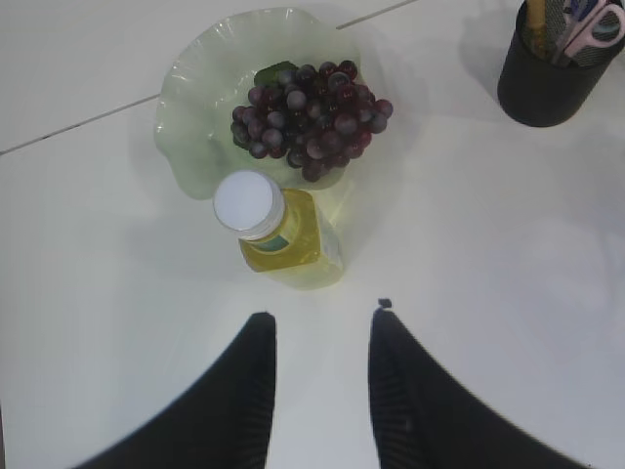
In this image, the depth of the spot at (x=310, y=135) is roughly 43.3 cm.
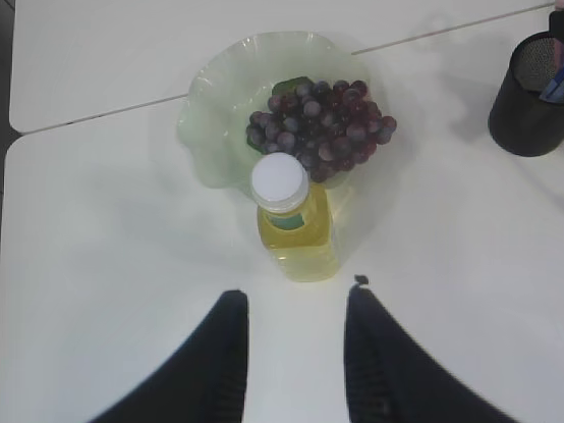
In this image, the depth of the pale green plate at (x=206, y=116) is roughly 58.7 cm.
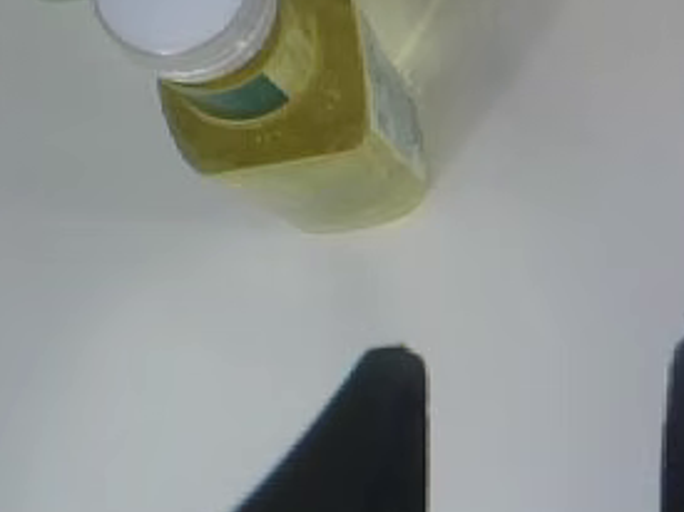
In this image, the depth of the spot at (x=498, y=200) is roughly 47.4 cm.
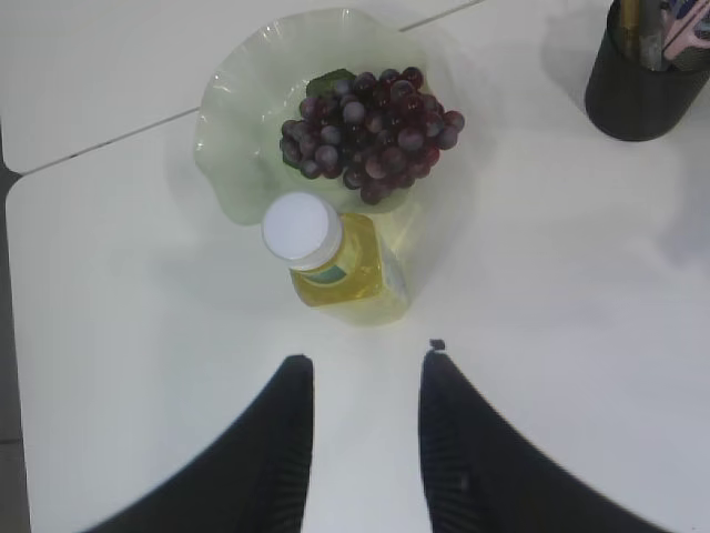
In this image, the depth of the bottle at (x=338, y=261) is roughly 31.2 cm.
